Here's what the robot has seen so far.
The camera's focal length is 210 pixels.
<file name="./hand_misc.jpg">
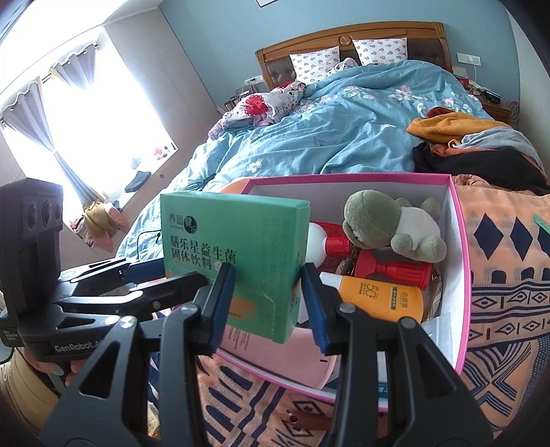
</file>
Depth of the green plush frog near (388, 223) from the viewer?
18.7 centimeters.
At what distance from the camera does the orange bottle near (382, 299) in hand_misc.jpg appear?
18.2 centimeters.
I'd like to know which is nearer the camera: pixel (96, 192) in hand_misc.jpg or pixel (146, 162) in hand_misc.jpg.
Pixel (96, 192) in hand_misc.jpg.
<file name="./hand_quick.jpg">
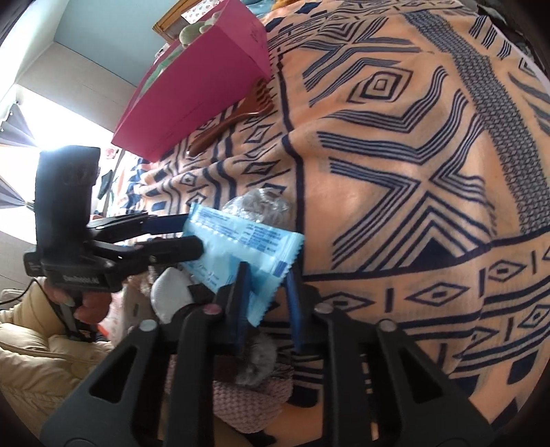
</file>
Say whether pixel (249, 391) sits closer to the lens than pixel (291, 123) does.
Yes.
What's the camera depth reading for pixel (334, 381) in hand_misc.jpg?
16.3 centimeters.
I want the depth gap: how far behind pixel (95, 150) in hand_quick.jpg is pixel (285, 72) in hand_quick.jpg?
6.9 centimeters.
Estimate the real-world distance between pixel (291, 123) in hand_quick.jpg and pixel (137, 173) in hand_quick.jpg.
41.0 centimeters.
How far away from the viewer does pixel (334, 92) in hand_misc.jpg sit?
98.5 centimeters.
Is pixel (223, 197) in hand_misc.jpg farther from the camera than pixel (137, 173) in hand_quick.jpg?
No.
